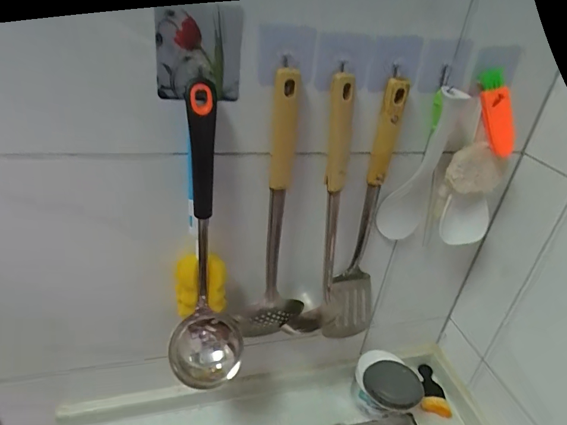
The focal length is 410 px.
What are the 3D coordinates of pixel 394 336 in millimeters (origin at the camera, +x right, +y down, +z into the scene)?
(185, 207, 689)

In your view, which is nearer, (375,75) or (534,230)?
(375,75)

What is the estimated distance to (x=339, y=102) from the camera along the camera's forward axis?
0.407 metres

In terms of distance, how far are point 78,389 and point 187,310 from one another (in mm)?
214

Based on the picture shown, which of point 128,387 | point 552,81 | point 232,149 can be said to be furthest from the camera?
point 128,387

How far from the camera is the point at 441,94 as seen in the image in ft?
1.471

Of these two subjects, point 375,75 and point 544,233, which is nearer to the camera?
point 375,75

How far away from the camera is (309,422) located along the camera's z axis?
24.65 inches

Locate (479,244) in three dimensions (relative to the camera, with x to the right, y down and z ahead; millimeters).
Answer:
(294, 49, 620)

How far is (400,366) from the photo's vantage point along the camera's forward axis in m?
0.616

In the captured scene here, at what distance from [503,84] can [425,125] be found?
0.293ft

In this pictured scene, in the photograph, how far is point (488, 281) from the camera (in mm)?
611

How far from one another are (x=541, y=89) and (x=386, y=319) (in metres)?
0.389

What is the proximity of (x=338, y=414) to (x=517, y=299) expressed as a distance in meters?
0.311

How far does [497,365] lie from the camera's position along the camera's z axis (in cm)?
60.3

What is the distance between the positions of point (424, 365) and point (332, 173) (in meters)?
0.467

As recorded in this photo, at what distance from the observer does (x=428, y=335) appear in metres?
0.703

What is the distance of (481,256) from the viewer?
62.8cm

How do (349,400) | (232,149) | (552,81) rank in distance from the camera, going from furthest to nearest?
(349,400), (552,81), (232,149)

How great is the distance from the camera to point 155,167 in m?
0.413

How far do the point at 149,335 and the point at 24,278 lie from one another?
0.166 m

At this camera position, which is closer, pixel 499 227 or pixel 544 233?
pixel 544 233

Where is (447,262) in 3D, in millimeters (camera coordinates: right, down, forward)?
(245, 75, 616)
